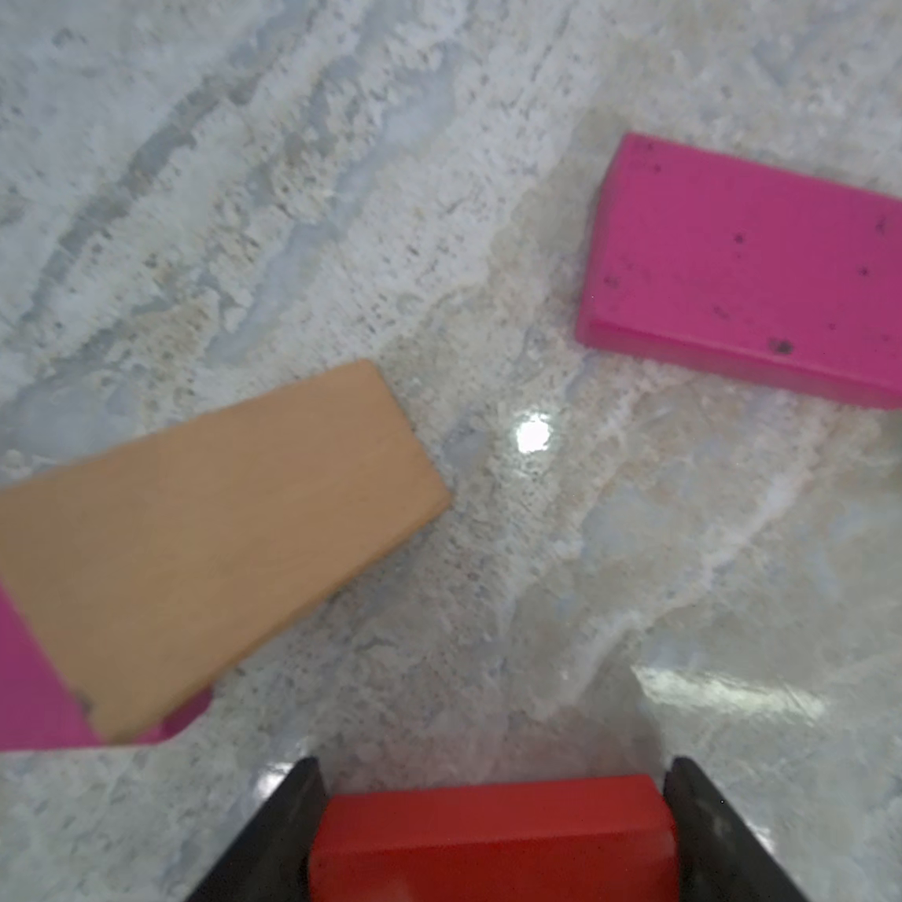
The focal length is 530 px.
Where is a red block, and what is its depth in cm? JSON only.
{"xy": [512, 863], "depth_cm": 8.0}
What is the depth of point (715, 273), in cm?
8.3
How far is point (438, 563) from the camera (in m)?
0.097
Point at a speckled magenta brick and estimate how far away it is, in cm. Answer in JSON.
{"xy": [769, 277], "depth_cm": 8.3}
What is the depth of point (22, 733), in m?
0.080
